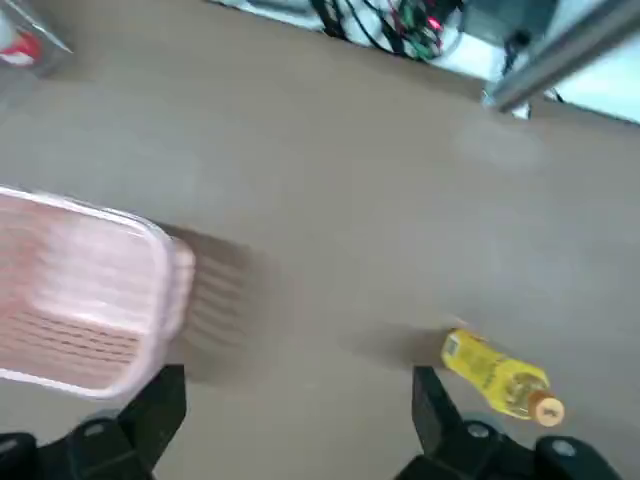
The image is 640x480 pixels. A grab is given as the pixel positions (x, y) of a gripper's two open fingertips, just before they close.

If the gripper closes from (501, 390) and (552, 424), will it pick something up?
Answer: Yes

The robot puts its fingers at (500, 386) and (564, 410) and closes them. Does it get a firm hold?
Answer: Yes

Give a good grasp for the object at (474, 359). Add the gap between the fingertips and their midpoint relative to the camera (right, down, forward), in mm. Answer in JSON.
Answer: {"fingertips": [[516, 425], [544, 369]], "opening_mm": 63, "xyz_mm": [212, 154, 390]}

